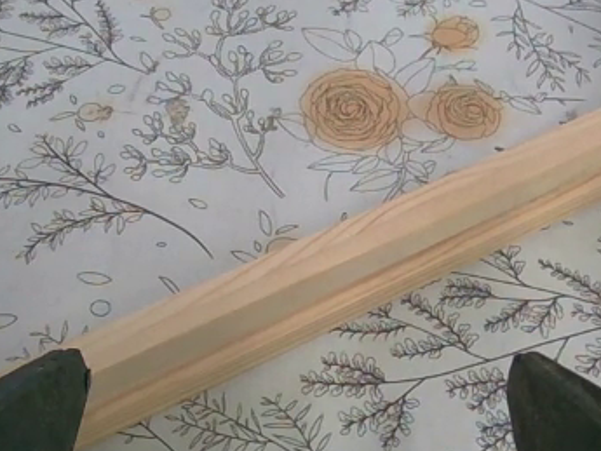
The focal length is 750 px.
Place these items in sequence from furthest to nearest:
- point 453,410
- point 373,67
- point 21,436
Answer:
1. point 373,67
2. point 453,410
3. point 21,436

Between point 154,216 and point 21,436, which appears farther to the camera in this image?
point 154,216

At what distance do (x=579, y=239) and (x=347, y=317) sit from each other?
0.09m

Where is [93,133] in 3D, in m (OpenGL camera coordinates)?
(-0.075, 0.033, -0.274)

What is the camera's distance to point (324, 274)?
0.20 m

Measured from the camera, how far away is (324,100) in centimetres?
28.1

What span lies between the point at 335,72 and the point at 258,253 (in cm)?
8.4

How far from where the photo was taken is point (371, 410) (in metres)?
0.22

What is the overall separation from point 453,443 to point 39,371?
128 millimetres

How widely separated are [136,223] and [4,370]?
0.206ft

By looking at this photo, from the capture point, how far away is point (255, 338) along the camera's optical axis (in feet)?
0.70

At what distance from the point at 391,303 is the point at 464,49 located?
11.4cm

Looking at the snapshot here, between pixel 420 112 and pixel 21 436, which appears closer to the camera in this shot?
pixel 21 436

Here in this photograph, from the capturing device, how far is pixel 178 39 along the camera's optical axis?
29.9 cm

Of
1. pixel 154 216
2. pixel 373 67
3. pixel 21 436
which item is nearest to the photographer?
pixel 21 436

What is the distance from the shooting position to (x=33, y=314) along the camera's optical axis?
0.24m

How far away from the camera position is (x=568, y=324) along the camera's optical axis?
23.1cm

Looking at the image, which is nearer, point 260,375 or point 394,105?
point 260,375

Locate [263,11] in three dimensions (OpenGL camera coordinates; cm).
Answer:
(-1.5, 8.6, -30.7)

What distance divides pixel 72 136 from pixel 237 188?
2.57 inches

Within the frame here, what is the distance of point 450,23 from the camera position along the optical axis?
302 millimetres

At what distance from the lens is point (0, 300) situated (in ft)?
0.78

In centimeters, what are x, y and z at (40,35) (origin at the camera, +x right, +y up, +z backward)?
(-10.2, 7.5, -30.1)
